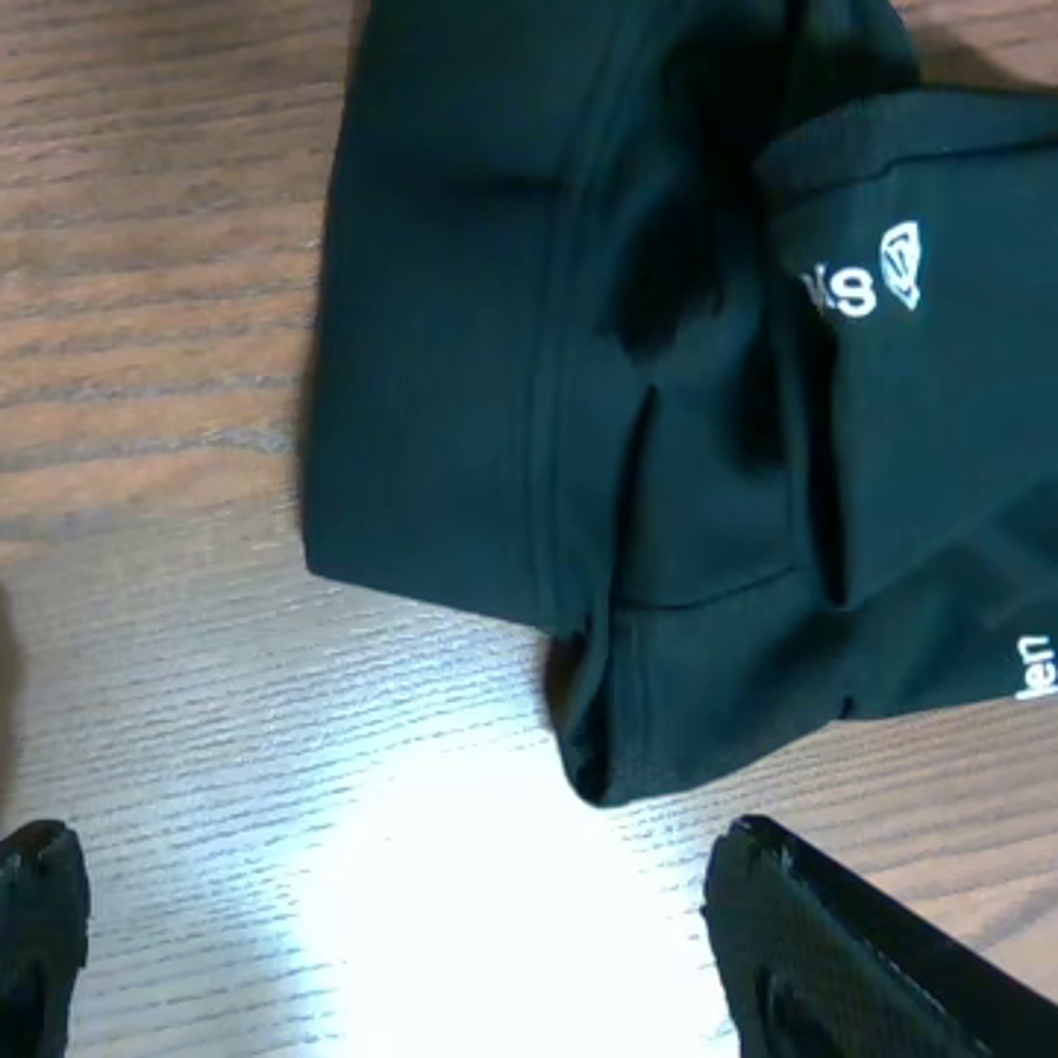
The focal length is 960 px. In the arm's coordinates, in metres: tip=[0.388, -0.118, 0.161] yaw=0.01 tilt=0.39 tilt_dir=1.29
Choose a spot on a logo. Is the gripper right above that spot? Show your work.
Logo: at (900, 254)
Where the gripper would land: (324, 598)
Gap right in the picture ≈ 0.112 m
Gap up in the picture ≈ 0.082 m
Picture right, in the arm's axes = (cos(yaw), sin(yaw)) = (cos(0.01), sin(0.01)) = (1.000, 0.010)
Picture up, in the arm's axes = (-sin(yaw), cos(yaw)) = (-0.010, 1.000)
Move = gap right × picture right + gap up × picture up = 0.112 × (1.000, 0.010) + 0.082 × (-0.010, 1.000) = (0.111, 0.083) m
New position = tip + move = (0.388, -0.118) + (0.111, 0.083) = (0.499, -0.035) m
Distance to move = √(0.111² + 0.083²) = 0.139 m
Lined up (within 0.02 m)? 0.139 ≥ 0.02, so no
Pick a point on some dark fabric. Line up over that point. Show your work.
Dark fabric: at (821, 362)
Where the gripper would land: (324, 598)
Gap right in the picture ≈ 0.104 m
Gap up in the picture ≈ 0.061 m
Picture right, in the arm's axes = (cos(yaw), sin(yaw)) = (cos(0.01), sin(0.01)) = (1.000, 0.010)
Picture up, in the arm's axes = (-sin(yaw), cos(yaw)) = (-0.010, 1.000)
Move = gap right × picture right + gap up × picture up = 0.104 × (1.000, 0.010) + 0.061 × (-0.010, 1.000) = (0.103, 0.062) m
New position = tip + move = (0.388, -0.118) + (0.103, 0.062) = (0.491, -0.056) m
Distance to move = √(0.103² + 0.062²) = 0.120 m
Lined up already (within 0.02 m)? 0.120 ≥ 0.02, so no
